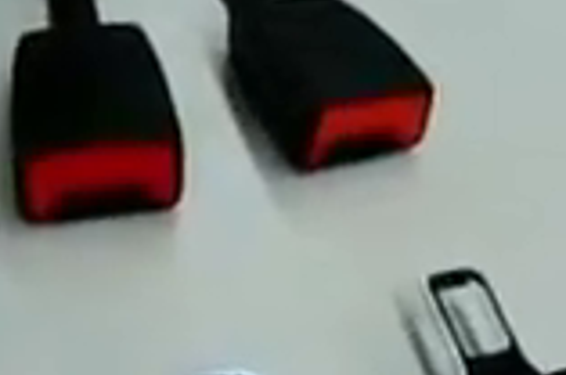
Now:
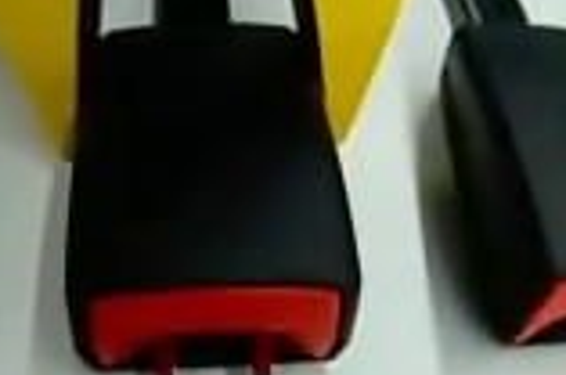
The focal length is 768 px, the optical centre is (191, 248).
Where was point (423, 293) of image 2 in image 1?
[245, 155]
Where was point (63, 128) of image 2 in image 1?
out of view
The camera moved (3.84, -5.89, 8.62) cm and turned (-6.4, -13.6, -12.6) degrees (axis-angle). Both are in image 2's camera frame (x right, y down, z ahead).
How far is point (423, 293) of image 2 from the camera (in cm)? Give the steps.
Match in image 1: (245, 155)
Lens distortion: too large to triangulate
Depth ~ 16.0 cm
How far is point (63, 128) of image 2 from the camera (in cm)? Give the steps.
Match in image 1: out of view, so can't triangulate
Depth ~ 16.8 cm
